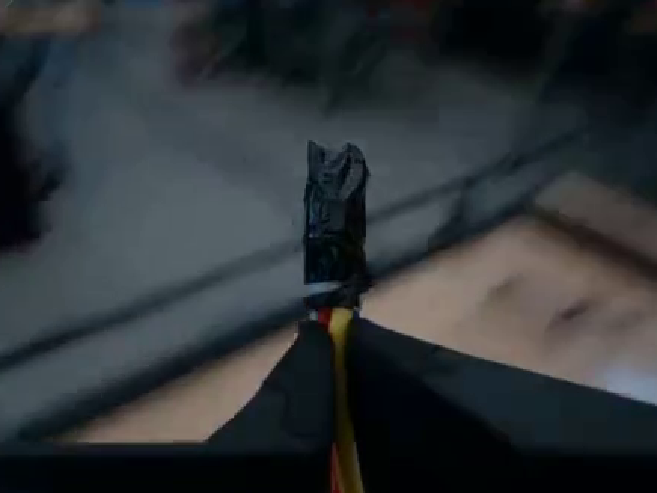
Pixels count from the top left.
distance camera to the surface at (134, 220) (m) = 2.08
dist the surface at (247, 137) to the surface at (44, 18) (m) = 1.37
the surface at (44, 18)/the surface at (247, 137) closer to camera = surface at (44, 18)
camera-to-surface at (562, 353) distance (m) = 0.50
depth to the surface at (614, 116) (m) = 3.49
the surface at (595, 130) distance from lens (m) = 3.59
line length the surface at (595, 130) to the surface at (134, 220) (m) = 3.21
